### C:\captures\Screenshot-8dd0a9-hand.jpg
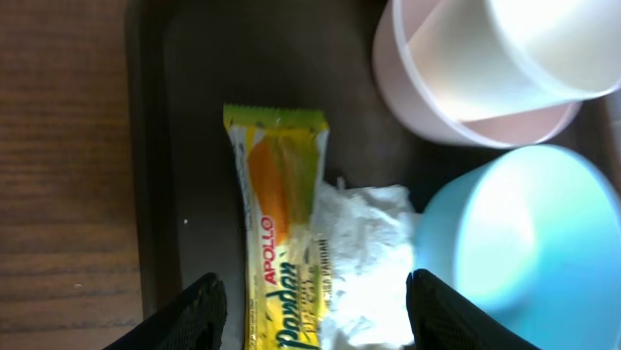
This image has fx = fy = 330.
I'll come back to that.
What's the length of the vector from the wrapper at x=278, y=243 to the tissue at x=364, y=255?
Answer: 4.1 centimeters
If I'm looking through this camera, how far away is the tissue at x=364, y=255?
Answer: 15.5 centimeters
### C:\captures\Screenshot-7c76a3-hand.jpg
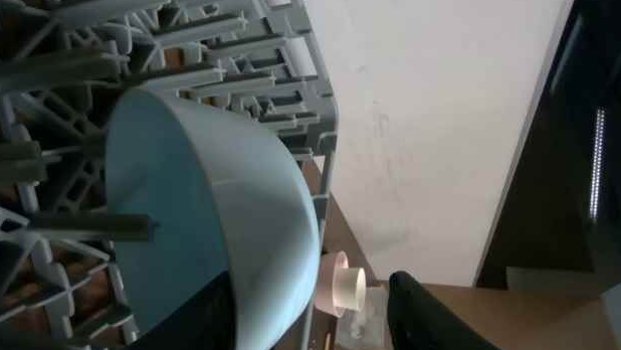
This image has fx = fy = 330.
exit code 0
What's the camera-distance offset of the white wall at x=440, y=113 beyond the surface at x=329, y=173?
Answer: 9.6 centimeters
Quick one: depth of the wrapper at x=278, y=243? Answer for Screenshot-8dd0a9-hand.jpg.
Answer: 15.2 centimeters
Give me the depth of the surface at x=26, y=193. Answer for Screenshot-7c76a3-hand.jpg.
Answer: 16.5 centimeters
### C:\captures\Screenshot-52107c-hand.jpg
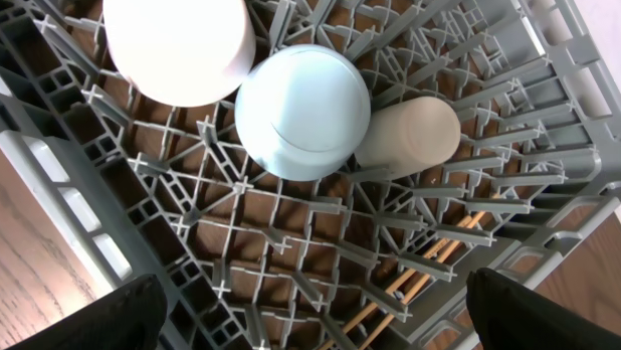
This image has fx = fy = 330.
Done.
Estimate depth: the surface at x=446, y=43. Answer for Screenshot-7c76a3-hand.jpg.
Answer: 39.3 centimeters
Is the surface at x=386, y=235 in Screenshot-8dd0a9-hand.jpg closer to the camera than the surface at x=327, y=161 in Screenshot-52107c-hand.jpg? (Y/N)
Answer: Y
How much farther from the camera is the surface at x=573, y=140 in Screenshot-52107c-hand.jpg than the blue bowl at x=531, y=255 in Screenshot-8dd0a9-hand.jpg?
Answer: 19.8 centimeters
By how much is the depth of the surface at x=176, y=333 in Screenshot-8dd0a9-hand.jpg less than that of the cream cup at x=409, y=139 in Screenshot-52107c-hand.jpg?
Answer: 19.8 centimeters
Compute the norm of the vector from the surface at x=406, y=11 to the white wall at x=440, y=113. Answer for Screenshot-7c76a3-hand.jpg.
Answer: 17.9 centimeters
